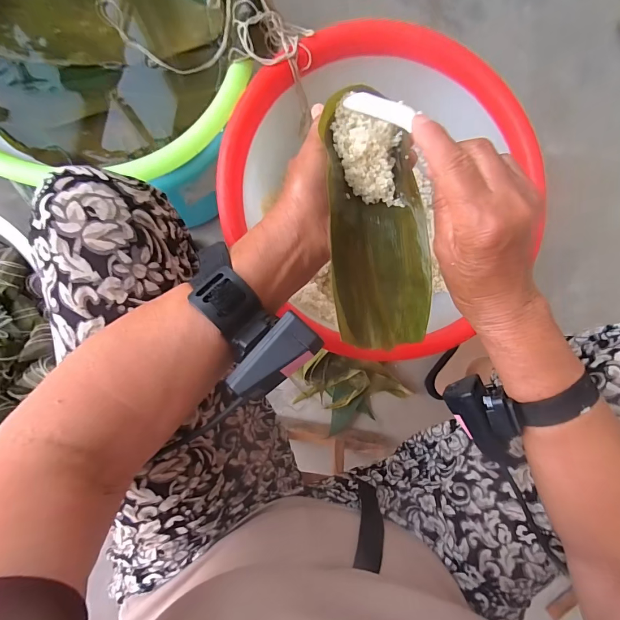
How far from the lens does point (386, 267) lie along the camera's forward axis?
0.978 feet

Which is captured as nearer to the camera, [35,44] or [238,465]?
[238,465]

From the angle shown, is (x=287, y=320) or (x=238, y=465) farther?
(x=238, y=465)

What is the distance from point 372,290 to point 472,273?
3.04 inches

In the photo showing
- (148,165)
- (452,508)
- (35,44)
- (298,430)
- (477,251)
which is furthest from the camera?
(298,430)

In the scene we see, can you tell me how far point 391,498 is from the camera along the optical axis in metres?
0.38

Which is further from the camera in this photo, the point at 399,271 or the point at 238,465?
the point at 238,465

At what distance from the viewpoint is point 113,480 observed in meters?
0.23

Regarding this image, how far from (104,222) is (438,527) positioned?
38.8cm

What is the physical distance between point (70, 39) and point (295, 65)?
290 millimetres

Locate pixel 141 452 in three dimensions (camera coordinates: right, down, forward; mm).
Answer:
(-109, 96, 241)

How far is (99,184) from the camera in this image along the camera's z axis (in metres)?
0.28

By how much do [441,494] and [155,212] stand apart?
0.37 metres

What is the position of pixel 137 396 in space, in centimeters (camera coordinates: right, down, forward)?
(-10.2, 5.4, 22.6)

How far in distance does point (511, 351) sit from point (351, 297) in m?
0.12

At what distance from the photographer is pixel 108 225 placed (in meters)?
0.27

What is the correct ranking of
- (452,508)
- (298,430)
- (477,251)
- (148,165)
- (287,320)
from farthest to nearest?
(298,430) > (148,165) > (452,508) > (287,320) > (477,251)

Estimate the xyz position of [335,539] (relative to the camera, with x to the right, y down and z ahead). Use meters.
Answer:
(0.022, 0.192, 0.279)

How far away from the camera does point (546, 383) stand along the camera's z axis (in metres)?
0.24

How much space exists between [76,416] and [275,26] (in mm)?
436

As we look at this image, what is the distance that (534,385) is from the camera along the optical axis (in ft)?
0.79

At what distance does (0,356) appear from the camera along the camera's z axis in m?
0.61

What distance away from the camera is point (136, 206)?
285 millimetres
